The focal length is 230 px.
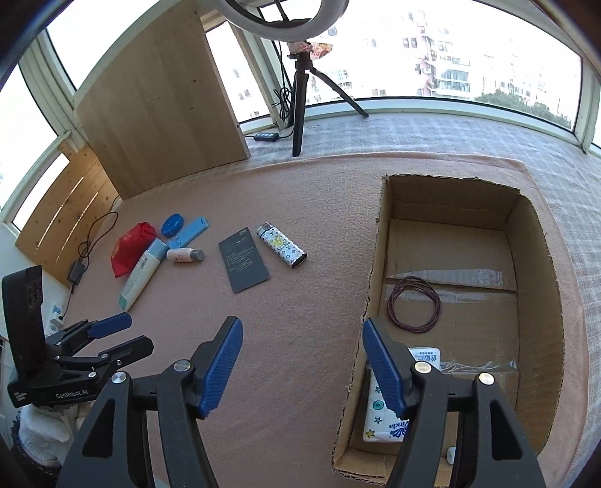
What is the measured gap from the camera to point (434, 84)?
0.341 meters

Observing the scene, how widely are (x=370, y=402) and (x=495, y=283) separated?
172 mm

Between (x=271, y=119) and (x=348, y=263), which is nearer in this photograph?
(x=348, y=263)

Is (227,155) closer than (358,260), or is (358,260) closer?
(358,260)

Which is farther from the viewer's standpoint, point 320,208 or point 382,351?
point 320,208

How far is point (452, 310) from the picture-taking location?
7.12 inches

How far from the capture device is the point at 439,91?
0.351m

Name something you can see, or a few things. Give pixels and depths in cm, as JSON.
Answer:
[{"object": "patterned white lighter", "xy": [282, 245], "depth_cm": 27.4}]

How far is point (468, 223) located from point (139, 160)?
73.7 centimetres

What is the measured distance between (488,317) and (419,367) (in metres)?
0.165

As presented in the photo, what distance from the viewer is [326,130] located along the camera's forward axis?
42.6 centimetres

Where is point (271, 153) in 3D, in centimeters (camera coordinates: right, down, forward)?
(-6.1, -21.6, 42.9)

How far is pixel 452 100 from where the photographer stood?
354 millimetres

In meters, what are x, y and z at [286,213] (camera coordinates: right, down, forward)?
(-0.020, -0.065, 0.316)

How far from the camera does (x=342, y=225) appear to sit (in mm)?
278

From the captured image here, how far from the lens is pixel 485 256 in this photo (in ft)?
0.630

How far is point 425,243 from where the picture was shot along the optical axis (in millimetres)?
224

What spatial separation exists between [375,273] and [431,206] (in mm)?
115
